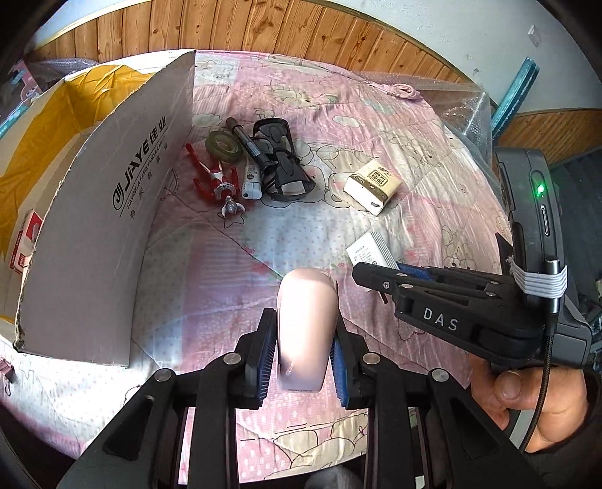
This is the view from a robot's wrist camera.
distance from camera to the black marker? Answer in a sentence.
Answer:
The distance between the camera and the black marker comes out to 25 cm.
In the real world, how wide is the pink stapler? Tell me briefly.
Answer:
Edge to edge, the pink stapler spans 2 cm.
Please report the distance between the lens and the small white tube. Answer in a sentence.
Answer:
Looking through the camera, the small white tube is about 22 cm away.
Nearer to camera: the tape roll, or the pink stapler? Answer in a sentence.
Answer:
Of the two, the tape roll and the pink stapler, the one nearest the camera is the pink stapler.
